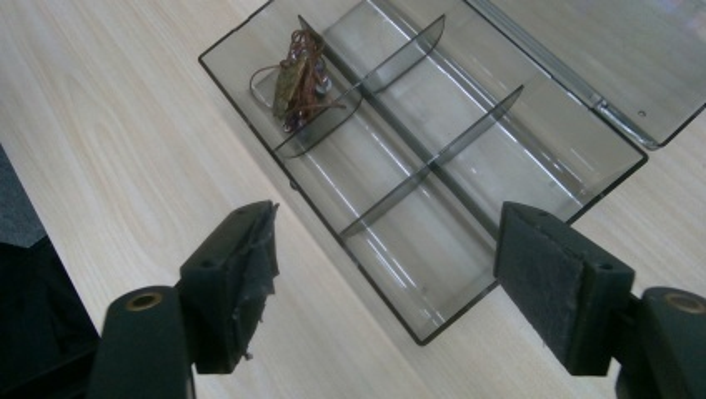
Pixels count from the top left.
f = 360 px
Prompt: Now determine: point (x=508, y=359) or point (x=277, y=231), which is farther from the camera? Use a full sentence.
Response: Comparing point (x=508, y=359) with point (x=277, y=231), the object at greater depth is point (x=277, y=231).

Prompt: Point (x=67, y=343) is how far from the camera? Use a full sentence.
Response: Relative to the camera, point (x=67, y=343) sits at a depth of 30.7cm.

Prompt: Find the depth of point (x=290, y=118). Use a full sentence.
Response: Relative to the camera, point (x=290, y=118) sits at a depth of 20.4cm.

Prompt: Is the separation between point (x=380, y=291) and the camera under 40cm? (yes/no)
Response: Yes.

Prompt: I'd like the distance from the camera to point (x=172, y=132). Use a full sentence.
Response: From the look of it, point (x=172, y=132) is 23.7cm from the camera.

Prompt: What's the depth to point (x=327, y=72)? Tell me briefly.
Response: The depth of point (x=327, y=72) is 22.9cm.

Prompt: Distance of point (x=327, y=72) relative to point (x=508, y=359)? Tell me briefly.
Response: distance from point (x=508, y=359) to point (x=327, y=72) is roughly 19.3cm

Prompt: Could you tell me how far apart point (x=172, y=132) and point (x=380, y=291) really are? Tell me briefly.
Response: Measured in 3D, the distance from point (x=172, y=132) to point (x=380, y=291) is 16.9cm.

